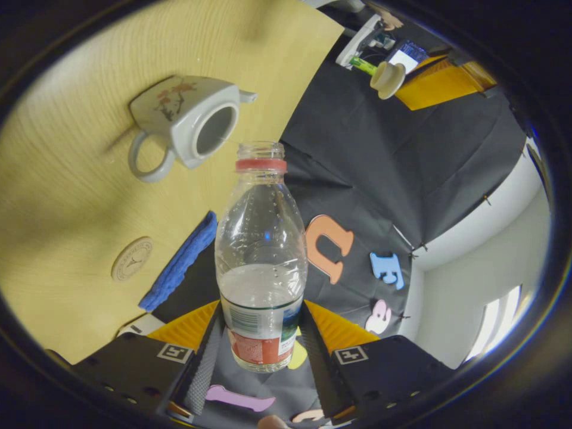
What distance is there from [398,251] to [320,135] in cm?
106.5

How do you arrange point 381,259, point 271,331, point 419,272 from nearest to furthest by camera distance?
point 271,331 → point 381,259 → point 419,272

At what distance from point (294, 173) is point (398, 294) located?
3.849 feet

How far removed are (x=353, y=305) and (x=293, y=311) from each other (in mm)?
923

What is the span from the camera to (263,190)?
3.94 inches

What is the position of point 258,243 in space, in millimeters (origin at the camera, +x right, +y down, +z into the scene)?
(-14, 17, 94)

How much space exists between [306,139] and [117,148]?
1.038m

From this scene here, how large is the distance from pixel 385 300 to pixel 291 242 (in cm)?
124.1

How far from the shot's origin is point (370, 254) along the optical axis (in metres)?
1.034

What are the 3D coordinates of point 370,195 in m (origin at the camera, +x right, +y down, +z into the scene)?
(0.565, -0.147, 1.185)

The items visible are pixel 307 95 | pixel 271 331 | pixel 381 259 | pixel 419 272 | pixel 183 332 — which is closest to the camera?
pixel 183 332

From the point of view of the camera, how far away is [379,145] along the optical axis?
89.4cm

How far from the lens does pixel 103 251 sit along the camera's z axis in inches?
5.63

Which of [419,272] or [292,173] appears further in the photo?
[419,272]

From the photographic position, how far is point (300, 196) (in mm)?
919

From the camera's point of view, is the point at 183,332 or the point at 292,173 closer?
the point at 183,332

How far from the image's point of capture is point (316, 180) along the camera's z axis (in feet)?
3.523

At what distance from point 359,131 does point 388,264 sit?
3.043 ft

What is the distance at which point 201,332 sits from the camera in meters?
0.080

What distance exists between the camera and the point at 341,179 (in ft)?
3.768

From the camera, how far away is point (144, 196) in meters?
0.183

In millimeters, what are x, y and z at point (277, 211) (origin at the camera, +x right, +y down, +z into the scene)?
(-4, -2, 100)

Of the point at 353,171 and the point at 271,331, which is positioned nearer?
the point at 271,331
